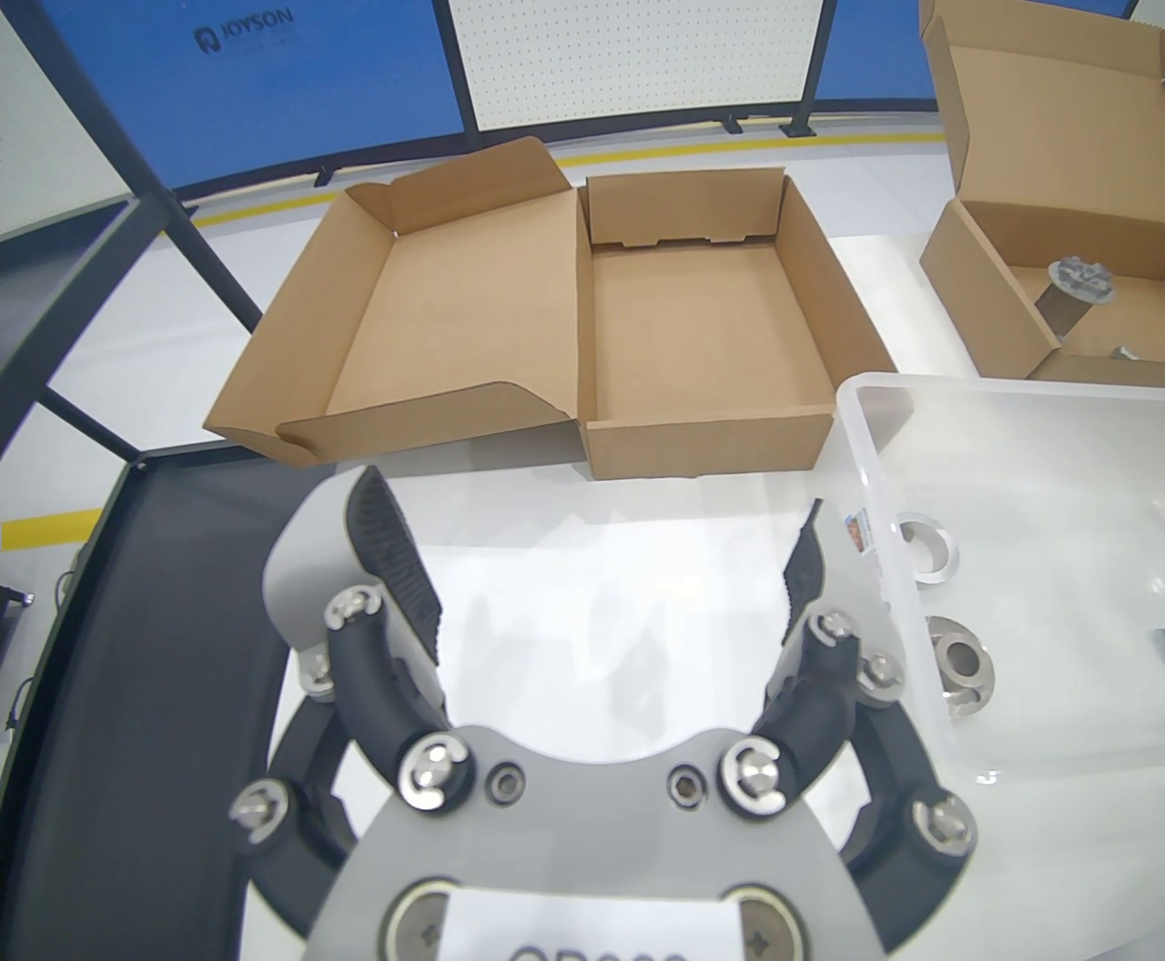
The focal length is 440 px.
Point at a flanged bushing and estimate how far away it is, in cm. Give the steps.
Position in the image: (960, 661)
Edge pixels: (953, 621), (976, 711)
Span in pixels = sqrt((976 - 953)**2 + (711 - 621)**2) = 93 px
Actual span ~ 5.1 cm
Depth = focal length * actual span / span in pixels = 440 * 5.1 / 93 = 24.1 cm
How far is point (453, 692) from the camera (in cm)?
25.8
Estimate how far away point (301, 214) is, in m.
1.49
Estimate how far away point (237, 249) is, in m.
1.41
